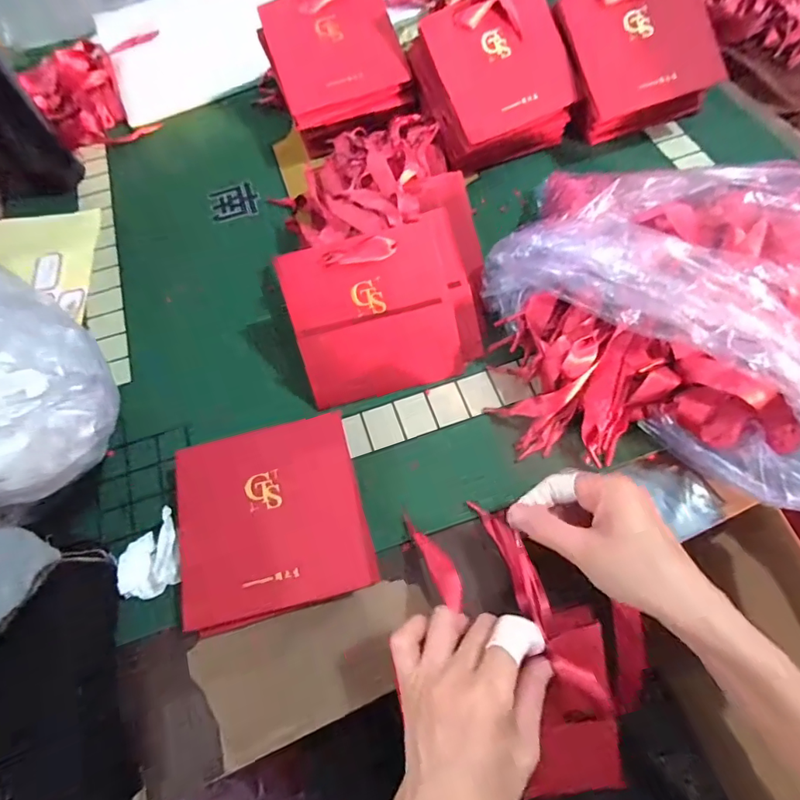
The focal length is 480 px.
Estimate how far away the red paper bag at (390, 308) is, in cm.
42.0
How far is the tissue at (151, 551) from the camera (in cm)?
38.4
